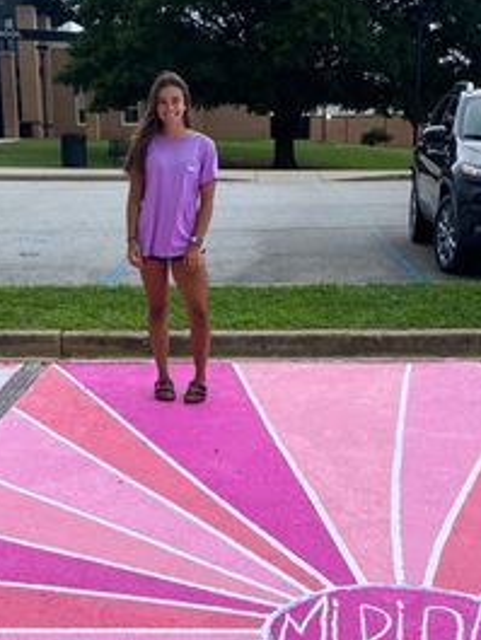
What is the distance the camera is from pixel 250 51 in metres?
41.7

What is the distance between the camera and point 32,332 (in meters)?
8.73

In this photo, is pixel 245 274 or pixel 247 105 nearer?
pixel 245 274

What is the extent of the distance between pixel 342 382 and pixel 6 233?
10562 millimetres

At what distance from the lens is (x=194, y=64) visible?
1633 inches

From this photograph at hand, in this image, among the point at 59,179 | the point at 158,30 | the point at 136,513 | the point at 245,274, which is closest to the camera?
the point at 136,513

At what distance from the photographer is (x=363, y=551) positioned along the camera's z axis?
4.75m

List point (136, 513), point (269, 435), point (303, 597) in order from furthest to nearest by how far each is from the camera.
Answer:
point (269, 435) → point (136, 513) → point (303, 597)

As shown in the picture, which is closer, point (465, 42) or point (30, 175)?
point (30, 175)

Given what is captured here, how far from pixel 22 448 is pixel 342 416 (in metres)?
1.81

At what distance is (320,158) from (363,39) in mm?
9382

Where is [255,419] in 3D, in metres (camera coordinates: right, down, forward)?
(0.08, 0.56, 6.76)

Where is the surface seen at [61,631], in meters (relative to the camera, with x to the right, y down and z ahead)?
(-0.61, 1.05, 3.98)

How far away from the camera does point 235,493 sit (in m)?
5.47

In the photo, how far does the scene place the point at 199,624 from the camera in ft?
13.3

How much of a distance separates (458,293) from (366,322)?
5.20 ft

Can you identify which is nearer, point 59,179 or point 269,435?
point 269,435

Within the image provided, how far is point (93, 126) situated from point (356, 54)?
3797 cm

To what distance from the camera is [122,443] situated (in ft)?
20.6

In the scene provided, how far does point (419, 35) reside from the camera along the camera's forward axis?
38.4 m

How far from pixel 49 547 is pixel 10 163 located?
3598 centimetres

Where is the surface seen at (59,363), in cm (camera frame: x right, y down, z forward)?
(-124, 30, 828)

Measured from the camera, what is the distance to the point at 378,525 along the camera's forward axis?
16.6ft
